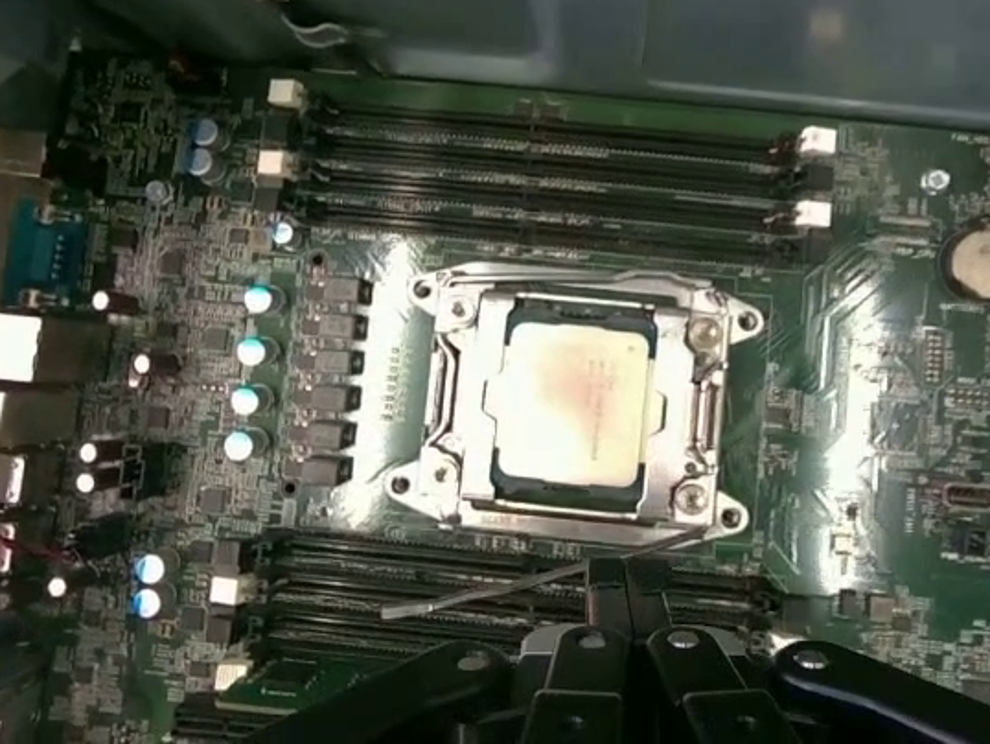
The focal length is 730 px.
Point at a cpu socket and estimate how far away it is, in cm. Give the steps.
Location: (573, 426)
Edges: (428, 392), (722, 415)
Apparent size = √((722 − 428)² + (415 − 392)²) = 295 px
Physical size ≈ 8.4 cm
Distance = focal length × physical size / apparent size = 730 × 8.4 / 295 = 20.8 cm
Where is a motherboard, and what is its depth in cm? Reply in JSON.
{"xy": [442, 339], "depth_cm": 21.0}
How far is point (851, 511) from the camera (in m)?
0.21
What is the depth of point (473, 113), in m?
0.22
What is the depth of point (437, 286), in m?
0.21
